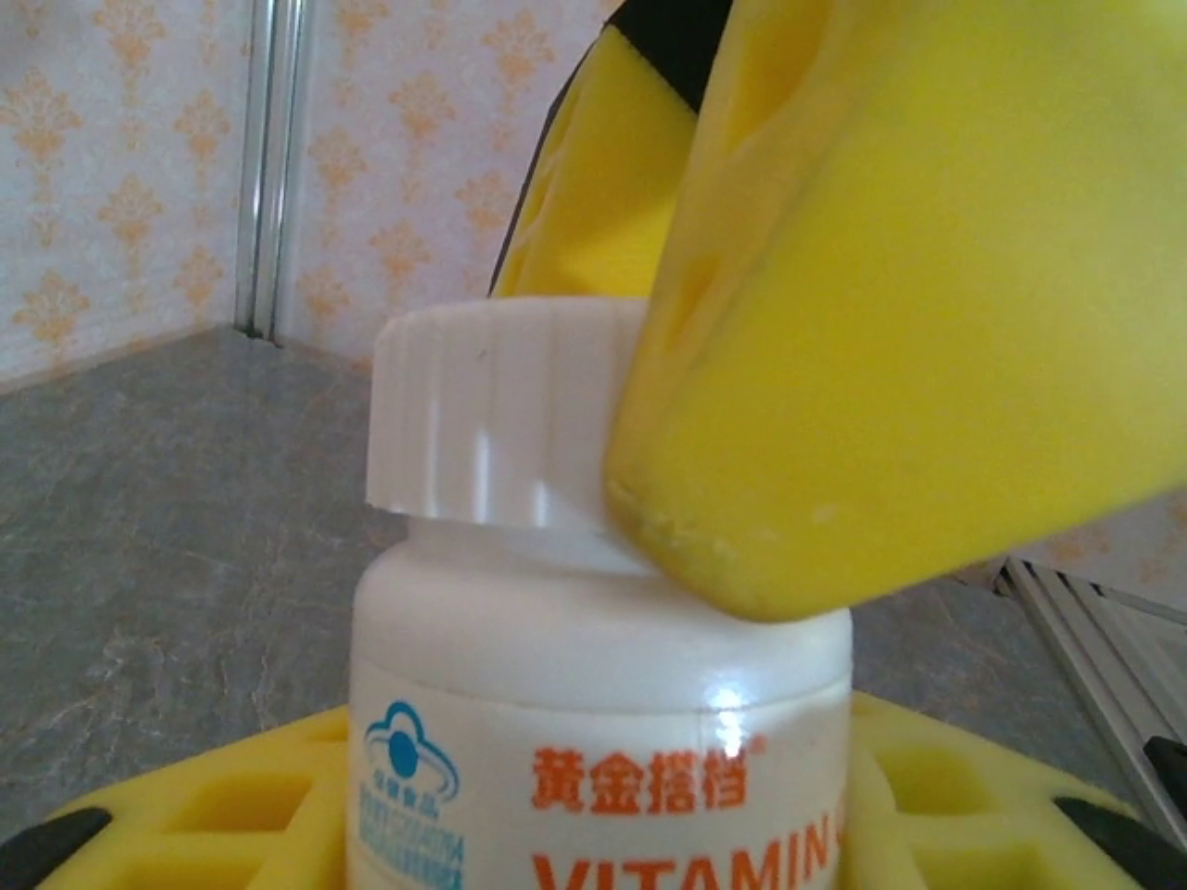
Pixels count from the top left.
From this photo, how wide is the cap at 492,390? ~1.5 centimetres
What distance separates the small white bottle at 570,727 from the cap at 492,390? ~2.3 centimetres
